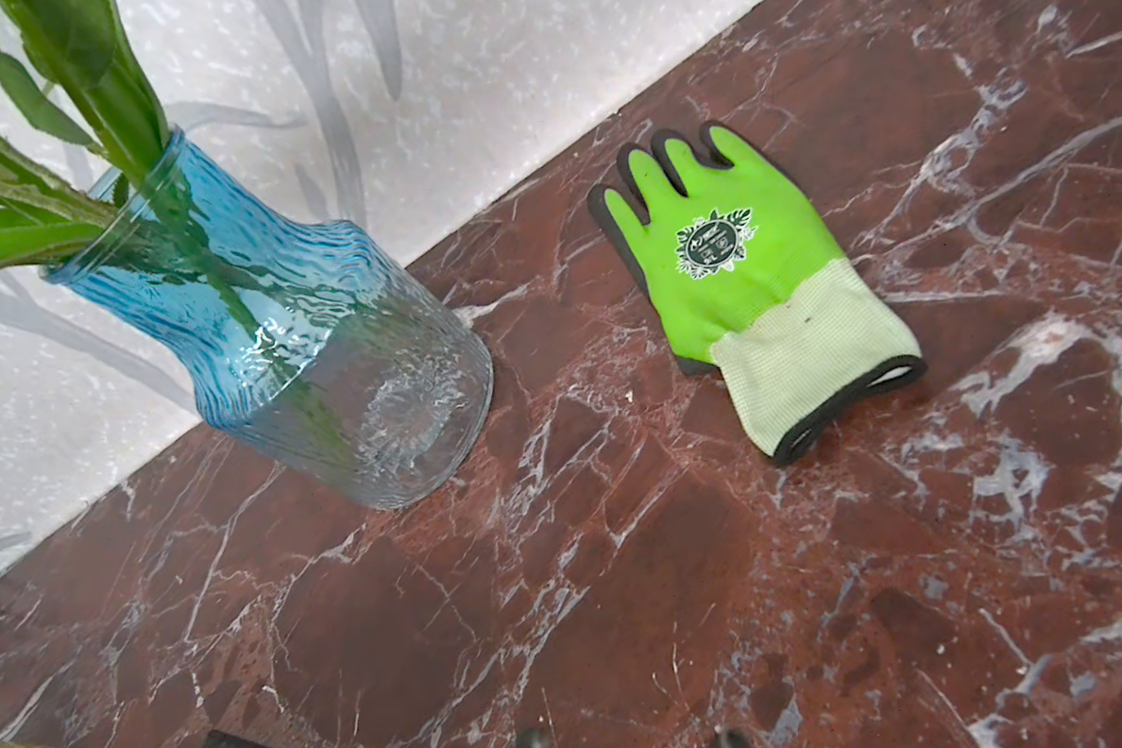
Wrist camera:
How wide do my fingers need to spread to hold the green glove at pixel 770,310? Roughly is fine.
94 mm.
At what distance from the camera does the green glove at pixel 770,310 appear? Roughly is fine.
313 mm.
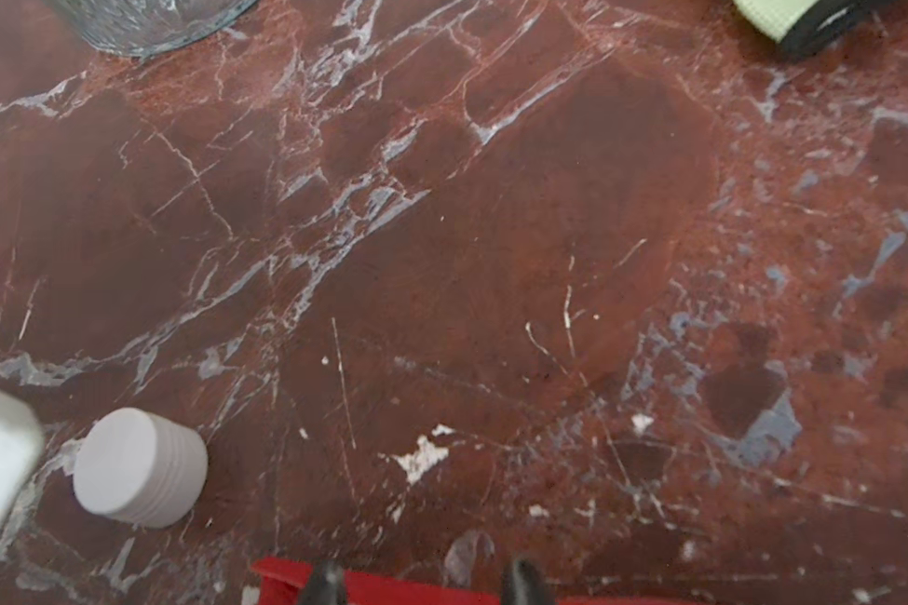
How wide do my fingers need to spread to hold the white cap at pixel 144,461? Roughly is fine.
31 mm.
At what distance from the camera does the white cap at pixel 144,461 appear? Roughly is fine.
150 mm.
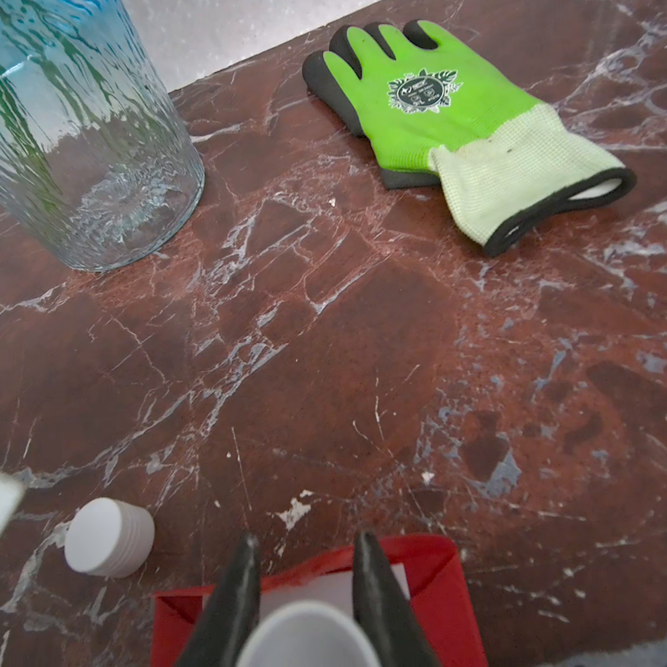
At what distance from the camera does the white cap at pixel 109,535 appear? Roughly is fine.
139 mm.
